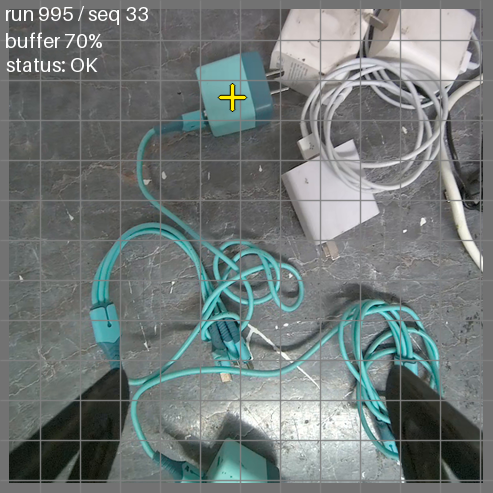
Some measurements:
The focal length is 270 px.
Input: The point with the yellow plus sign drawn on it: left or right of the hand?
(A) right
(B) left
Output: B
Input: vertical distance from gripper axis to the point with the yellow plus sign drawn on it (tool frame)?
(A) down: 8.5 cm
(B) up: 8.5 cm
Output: B
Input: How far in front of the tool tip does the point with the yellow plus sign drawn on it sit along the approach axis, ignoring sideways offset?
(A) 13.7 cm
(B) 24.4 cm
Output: A
